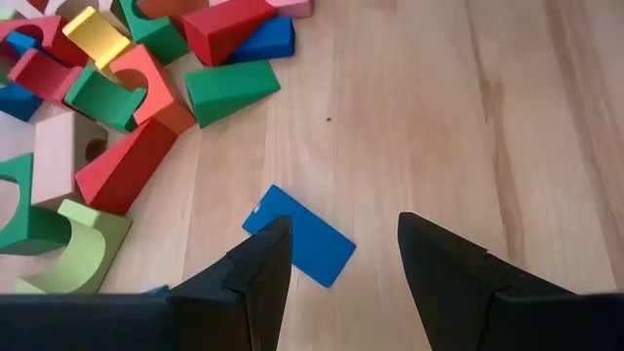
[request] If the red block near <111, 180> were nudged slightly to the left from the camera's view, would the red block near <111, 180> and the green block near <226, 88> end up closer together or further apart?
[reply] further apart
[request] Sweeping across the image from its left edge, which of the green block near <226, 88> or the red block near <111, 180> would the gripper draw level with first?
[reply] the red block
